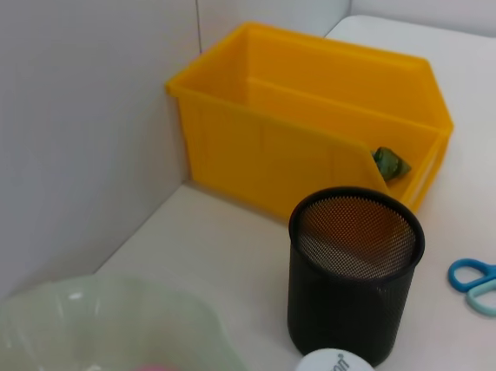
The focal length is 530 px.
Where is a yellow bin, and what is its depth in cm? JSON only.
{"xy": [273, 141], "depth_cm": 43.4}
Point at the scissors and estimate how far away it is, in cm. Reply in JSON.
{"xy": [477, 288], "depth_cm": 41.5}
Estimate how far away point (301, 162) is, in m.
0.431
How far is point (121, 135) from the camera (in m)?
0.433
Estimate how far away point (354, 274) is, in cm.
40.4
